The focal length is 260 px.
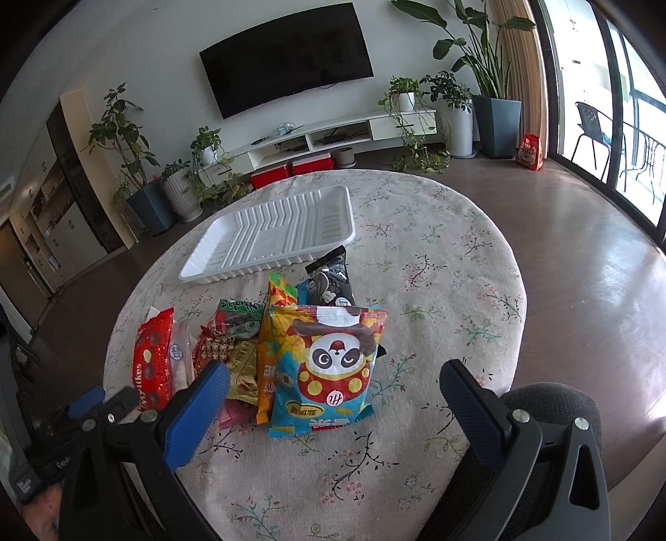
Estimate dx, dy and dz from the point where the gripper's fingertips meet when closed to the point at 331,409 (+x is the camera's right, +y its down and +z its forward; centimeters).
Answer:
(-0.3, 4.4, 2.7)

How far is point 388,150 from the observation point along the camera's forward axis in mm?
2044

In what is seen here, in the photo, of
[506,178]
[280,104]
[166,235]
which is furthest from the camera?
[166,235]

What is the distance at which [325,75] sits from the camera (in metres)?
1.566

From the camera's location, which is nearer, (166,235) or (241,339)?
(241,339)

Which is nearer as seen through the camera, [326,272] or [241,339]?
[241,339]

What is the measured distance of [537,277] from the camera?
794mm

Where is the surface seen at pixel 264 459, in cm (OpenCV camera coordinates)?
(-5.6, 13.6, 16.4)

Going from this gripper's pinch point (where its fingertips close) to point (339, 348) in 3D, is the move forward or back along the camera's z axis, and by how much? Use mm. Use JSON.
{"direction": "forward", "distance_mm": 23}

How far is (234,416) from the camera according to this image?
0.189 meters

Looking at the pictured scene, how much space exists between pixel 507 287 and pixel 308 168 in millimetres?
2120

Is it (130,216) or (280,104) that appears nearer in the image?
(280,104)

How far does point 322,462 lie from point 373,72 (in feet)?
7.868

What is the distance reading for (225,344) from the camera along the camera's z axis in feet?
0.674

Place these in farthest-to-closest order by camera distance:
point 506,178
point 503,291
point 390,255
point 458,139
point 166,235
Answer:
point 166,235 → point 458,139 → point 506,178 → point 390,255 → point 503,291

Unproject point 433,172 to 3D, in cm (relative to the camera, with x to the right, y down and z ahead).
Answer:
(71.7, -83.8, 161.4)

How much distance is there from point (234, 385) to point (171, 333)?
3.75 inches

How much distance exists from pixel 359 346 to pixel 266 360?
70mm

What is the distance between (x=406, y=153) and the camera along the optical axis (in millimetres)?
1886

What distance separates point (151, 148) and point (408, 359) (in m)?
3.001

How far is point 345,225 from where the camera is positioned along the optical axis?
0.347m

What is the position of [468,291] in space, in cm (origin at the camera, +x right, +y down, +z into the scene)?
(13.7, 0.4, 23.6)

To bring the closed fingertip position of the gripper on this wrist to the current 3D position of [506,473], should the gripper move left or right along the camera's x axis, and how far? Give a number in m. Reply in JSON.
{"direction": "right", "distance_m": 0.041}

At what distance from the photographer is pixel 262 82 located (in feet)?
5.209

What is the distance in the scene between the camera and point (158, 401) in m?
0.188

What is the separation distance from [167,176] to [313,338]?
8.411ft

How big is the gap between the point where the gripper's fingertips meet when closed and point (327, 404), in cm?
4.7
